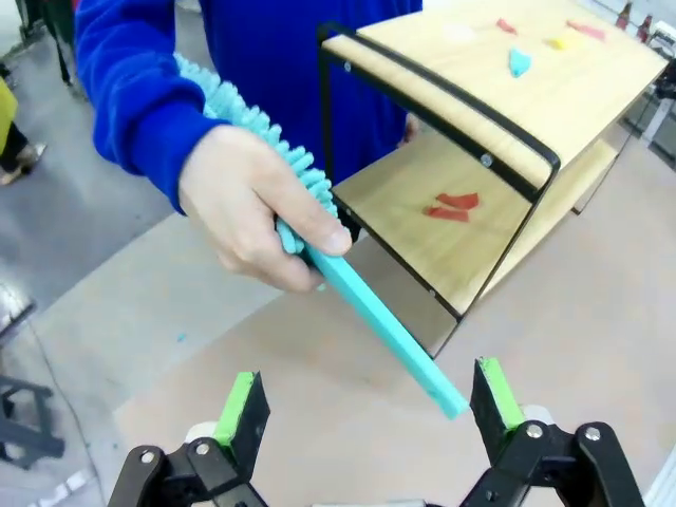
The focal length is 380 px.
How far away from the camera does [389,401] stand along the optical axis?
1.495 ft

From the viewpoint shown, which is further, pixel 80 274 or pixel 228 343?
pixel 80 274

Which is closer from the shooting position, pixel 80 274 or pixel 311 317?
pixel 311 317

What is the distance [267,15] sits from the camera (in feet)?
1.415

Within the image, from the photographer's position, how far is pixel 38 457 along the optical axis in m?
1.096

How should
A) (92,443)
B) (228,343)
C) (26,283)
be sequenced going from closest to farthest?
1. (228,343)
2. (92,443)
3. (26,283)

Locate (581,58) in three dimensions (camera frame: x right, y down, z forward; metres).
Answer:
(0.222, -0.186, 0.270)

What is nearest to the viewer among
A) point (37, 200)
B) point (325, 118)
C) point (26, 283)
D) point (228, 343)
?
point (325, 118)

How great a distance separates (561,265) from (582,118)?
0.393 meters

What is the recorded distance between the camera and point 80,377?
4.409 ft

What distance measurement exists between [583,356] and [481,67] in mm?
441

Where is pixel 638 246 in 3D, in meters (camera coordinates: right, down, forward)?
(0.558, -0.024, 0.567)

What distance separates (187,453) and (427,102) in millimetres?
227

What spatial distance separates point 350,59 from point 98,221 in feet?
6.552

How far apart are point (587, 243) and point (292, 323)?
20.12 inches

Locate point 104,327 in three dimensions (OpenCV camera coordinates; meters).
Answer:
(-1.061, 0.305, 1.470)

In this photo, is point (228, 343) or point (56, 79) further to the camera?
point (56, 79)

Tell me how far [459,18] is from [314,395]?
1.484 ft

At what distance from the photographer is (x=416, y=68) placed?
219 mm

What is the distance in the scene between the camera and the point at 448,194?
0.417 metres

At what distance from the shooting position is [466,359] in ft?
1.577

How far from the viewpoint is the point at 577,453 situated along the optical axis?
0.079m

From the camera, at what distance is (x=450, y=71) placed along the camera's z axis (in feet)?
0.799
